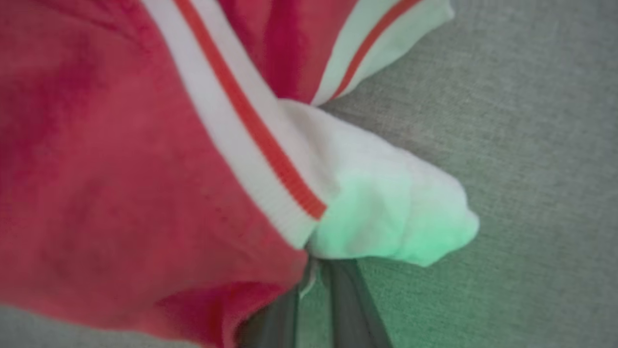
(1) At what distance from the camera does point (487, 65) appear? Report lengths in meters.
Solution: around 0.083 m
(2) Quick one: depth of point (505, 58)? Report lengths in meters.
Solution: around 0.082 m
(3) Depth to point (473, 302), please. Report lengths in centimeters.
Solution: around 9.3 cm
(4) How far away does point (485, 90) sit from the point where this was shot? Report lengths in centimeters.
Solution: around 8.3 cm
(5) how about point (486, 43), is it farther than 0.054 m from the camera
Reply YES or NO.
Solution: YES
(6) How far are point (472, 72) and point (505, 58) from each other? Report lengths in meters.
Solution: around 0.012 m
